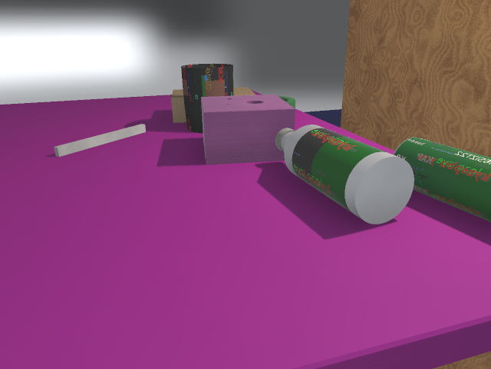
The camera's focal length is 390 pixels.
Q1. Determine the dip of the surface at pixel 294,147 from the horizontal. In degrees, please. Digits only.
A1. 65

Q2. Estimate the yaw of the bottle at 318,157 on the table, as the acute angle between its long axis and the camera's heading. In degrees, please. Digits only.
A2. 21

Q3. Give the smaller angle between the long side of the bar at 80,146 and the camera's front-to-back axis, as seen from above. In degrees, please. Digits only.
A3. 33

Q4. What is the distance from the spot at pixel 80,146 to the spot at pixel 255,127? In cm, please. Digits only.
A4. 26.7

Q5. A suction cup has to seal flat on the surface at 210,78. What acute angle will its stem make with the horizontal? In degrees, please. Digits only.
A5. 0

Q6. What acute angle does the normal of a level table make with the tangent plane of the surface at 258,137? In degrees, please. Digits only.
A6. 0

